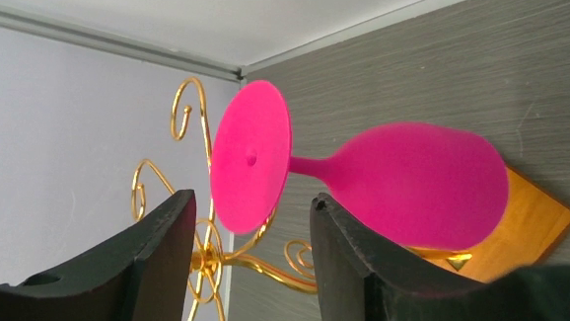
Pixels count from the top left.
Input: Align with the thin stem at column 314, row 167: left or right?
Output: right
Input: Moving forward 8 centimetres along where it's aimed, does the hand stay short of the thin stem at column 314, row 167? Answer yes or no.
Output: no
